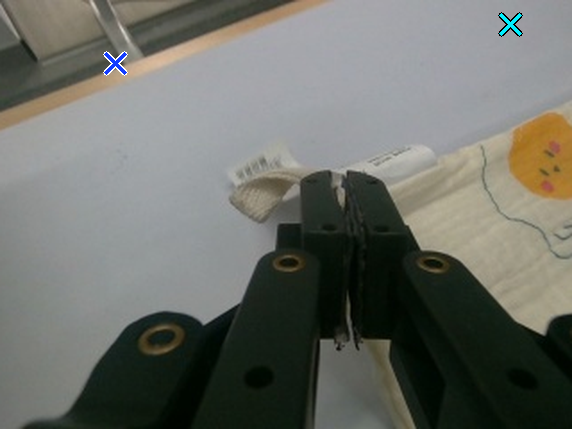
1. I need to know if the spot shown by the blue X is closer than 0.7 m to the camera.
No
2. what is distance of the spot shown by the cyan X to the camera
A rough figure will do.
About 0.22 m
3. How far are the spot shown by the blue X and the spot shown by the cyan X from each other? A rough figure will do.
About 1.28 m
